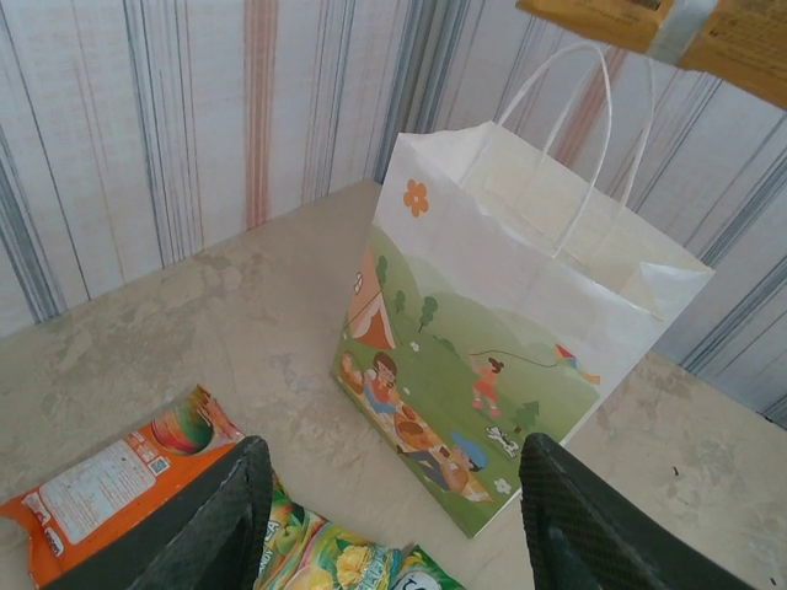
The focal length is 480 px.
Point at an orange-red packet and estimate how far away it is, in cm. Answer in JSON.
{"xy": [100, 498], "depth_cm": 34.6}
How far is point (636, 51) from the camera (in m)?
0.245
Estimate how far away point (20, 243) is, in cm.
42.1
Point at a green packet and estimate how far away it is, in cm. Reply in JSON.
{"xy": [416, 572], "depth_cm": 36.1}
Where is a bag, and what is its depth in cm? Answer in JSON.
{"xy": [512, 294], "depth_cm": 28.7}
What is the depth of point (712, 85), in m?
0.537
